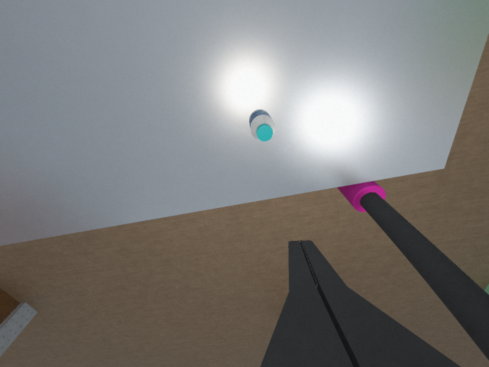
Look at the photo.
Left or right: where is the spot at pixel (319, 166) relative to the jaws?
right

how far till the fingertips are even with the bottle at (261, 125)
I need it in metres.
0.275

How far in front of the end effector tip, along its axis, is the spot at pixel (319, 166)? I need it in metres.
0.393

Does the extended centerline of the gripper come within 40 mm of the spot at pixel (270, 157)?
Nope.

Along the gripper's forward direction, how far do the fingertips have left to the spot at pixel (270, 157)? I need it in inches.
15.4

